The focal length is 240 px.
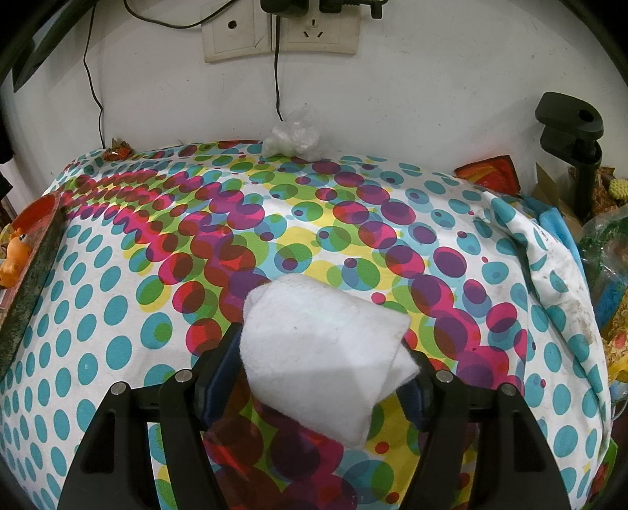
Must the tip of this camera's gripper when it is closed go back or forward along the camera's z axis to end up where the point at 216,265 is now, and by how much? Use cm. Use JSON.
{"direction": "forward", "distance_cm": 2.1}

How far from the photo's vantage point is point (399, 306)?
13.3 cm

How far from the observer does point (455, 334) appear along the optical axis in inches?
4.73

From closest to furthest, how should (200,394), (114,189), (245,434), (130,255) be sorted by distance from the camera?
(200,394), (245,434), (130,255), (114,189)

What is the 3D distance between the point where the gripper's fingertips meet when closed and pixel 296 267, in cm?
4.3

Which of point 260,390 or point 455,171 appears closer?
point 260,390

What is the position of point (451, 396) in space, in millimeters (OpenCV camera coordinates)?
(45, 42, 61)

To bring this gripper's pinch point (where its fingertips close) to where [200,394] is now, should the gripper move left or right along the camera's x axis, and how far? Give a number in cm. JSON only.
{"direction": "left", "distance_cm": 3.7}

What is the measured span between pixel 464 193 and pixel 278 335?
0.24 meters

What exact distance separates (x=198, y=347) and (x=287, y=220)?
0.11m

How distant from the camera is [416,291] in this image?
0.14 meters

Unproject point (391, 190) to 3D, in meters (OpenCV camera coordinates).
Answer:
(0.071, -0.069, 0.205)

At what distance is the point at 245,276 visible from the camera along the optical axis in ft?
0.48

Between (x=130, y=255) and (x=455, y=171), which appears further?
(x=455, y=171)

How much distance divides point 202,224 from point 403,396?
0.18 meters

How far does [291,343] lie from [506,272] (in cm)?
16.7

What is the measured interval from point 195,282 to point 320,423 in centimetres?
11.8

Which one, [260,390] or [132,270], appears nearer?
[260,390]

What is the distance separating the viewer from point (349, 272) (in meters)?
0.15

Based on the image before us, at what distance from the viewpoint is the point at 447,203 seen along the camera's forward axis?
0.20m

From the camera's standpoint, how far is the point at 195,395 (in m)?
0.06

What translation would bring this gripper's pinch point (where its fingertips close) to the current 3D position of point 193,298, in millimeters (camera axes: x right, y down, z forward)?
(-75, -17, 6)

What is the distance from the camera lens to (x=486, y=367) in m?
0.10

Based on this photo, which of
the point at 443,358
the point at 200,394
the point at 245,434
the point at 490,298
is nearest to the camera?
the point at 200,394

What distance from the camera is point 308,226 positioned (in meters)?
0.17

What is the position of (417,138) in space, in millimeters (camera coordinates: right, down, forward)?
(113, -139, 219)

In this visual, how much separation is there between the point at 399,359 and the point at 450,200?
195 mm
